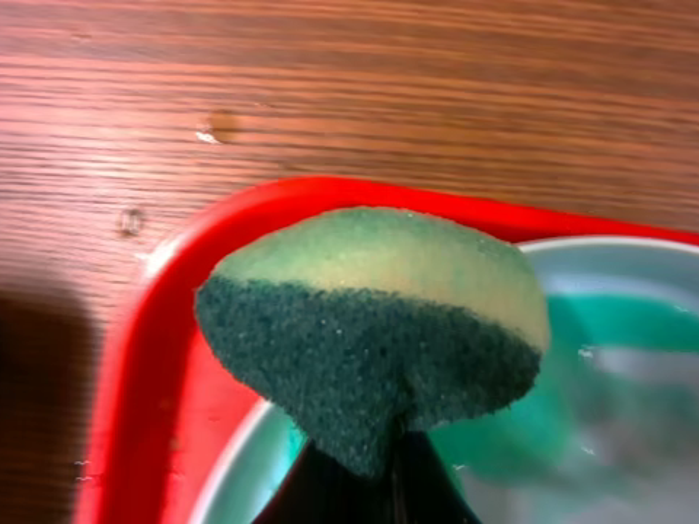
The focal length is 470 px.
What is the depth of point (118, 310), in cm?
12.4
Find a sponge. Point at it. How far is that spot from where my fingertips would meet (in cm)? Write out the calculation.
Where the fingertips would meet: at (368, 430), depth ≈ 9.5 cm
Sponge: at (372, 342), depth ≈ 6.8 cm
Forward = object depth − fingertip depth = 6.8 − 9.5 = -2.7 cm
Right of the fingertips ≈ 0.1 cm
Down from the fingertips ≈ -2.2 cm
Total distance = √(forward² + right² + down²) = √((-2.7)² + 0.1² + (-2.2)²) = 3.5 cm
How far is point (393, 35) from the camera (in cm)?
12.9
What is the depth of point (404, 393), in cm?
7.1
